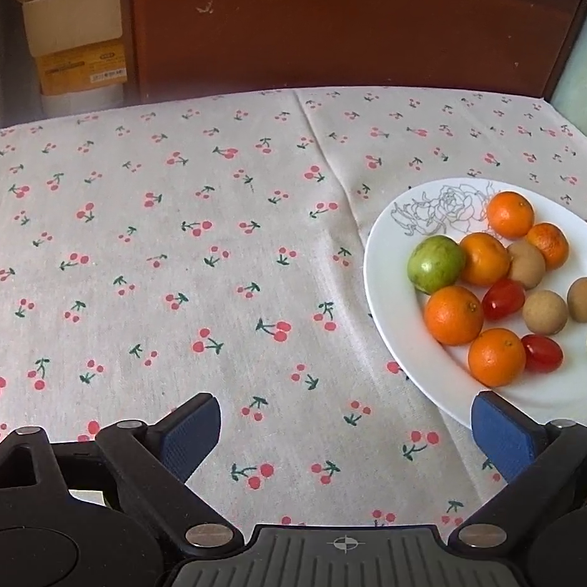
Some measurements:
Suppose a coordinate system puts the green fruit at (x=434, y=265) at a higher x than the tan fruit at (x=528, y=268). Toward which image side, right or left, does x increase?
left
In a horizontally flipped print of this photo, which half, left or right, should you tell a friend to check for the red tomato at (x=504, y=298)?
left
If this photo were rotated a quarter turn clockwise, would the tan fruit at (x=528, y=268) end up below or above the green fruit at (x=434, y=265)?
below
